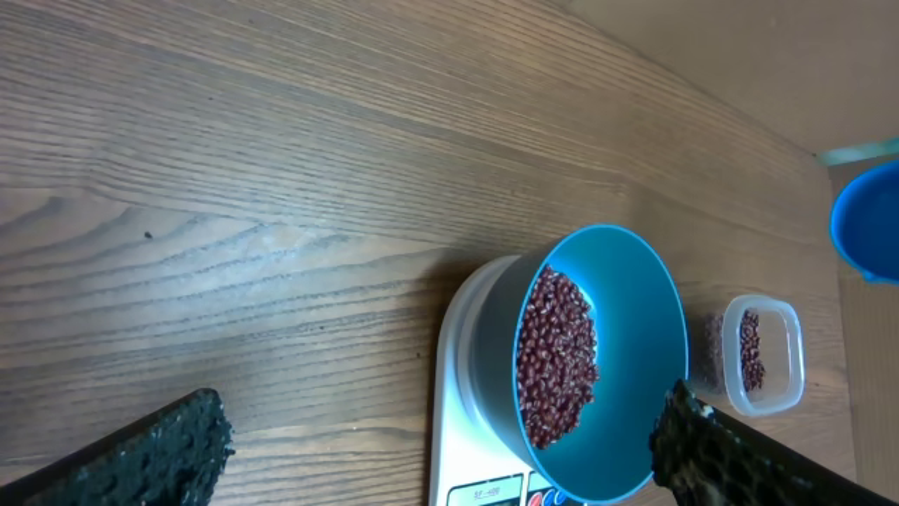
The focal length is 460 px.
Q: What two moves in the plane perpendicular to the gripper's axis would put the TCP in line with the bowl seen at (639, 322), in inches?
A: Right: 5.6 in, down: 5.0 in
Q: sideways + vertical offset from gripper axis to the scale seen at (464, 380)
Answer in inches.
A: Right: 0.3 in, down: 5.2 in
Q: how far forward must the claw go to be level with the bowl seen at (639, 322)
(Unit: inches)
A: 8.5 in
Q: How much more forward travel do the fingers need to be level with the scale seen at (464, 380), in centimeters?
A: 15.9 cm
